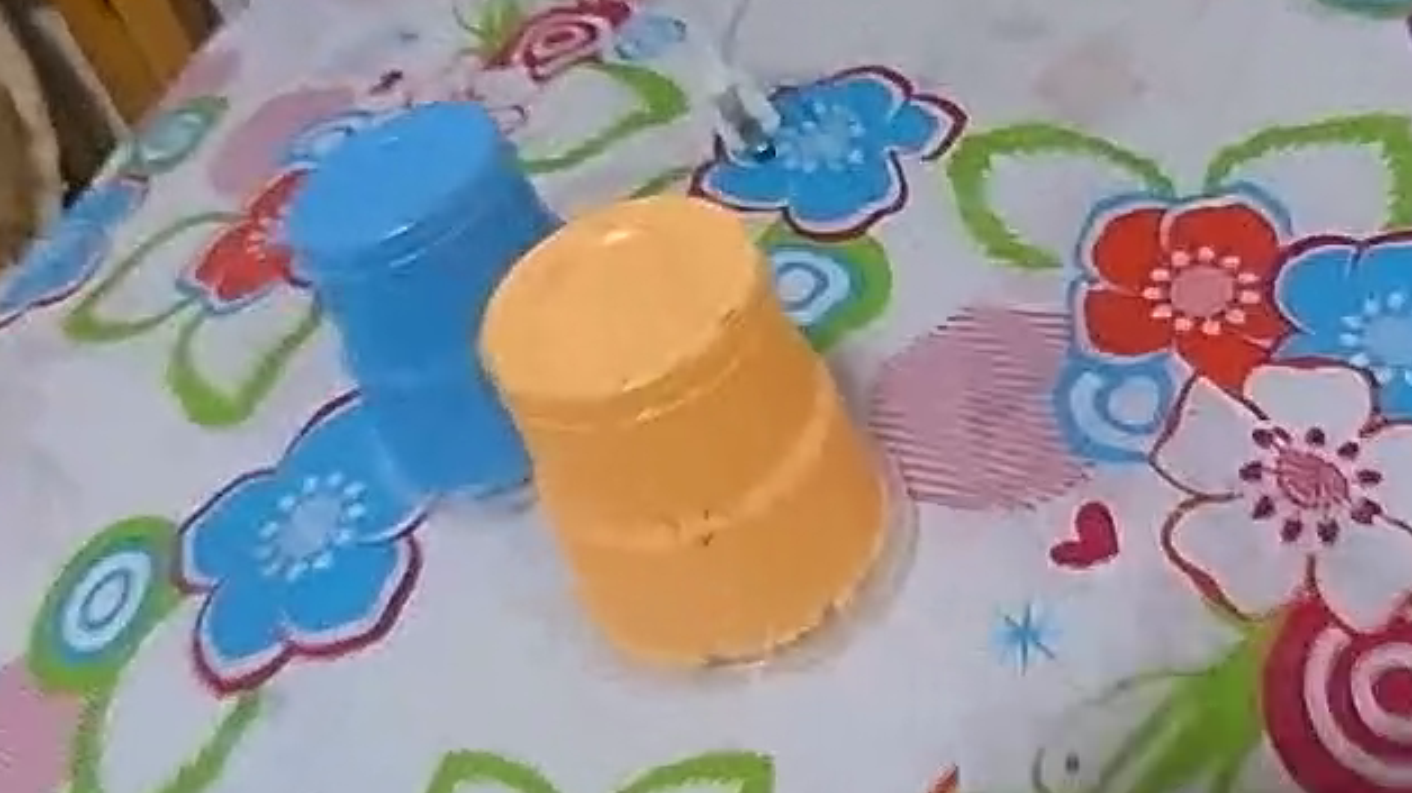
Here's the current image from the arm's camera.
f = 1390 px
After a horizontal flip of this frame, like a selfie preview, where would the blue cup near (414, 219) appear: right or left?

right

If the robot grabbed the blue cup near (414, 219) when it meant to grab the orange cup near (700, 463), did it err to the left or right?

left

